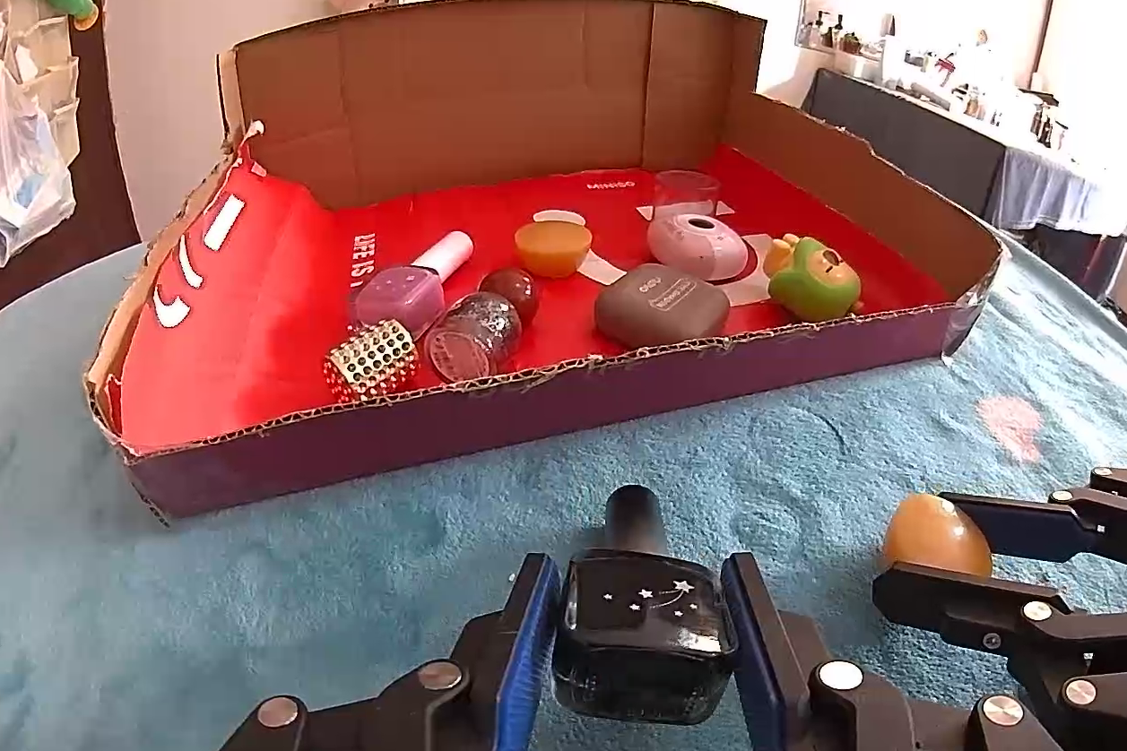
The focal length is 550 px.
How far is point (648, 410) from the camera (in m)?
0.194
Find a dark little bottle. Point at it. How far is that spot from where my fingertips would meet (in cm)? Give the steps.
Where the fingertips would meet: at (634, 572), depth ≈ 13.1 cm
Dark little bottle: at (643, 639), depth ≈ 9.2 cm
Forward = object depth - fingertip depth = 9.2 - 13.1 = -3.9 cm
Right of the fingertips ≈ 0.2 cm
Down from the fingertips ≈ 0.2 cm
Distance = √(forward² + right² + down²) = √((-3.9)² + 0.2² + 0.2²) = 3.9 cm
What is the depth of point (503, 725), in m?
0.070
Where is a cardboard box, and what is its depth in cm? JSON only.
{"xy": [374, 105], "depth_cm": 28.0}
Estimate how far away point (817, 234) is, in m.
0.310
